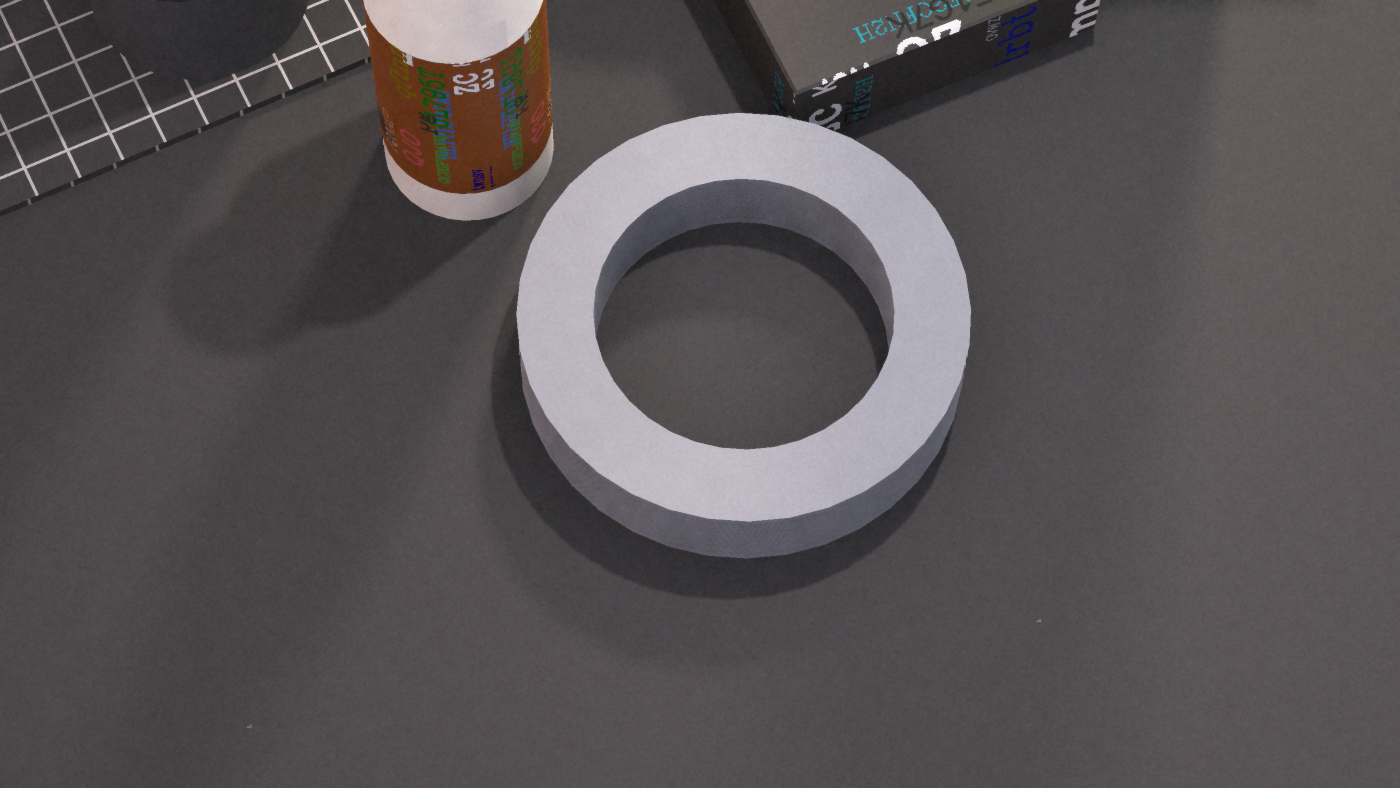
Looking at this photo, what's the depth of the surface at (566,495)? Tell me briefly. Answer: Around 903 millimetres.
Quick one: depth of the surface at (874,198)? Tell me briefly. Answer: 913 millimetres from the camera.
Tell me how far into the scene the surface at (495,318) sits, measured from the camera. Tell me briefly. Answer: That's 924 millimetres.
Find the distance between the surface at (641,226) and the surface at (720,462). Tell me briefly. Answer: I'd say 72 millimetres.
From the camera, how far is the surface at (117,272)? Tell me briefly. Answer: Around 928 millimetres.
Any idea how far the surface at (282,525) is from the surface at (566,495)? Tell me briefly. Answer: 72 millimetres or so.
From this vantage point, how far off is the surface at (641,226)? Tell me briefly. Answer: I'd estimate 916 millimetres.
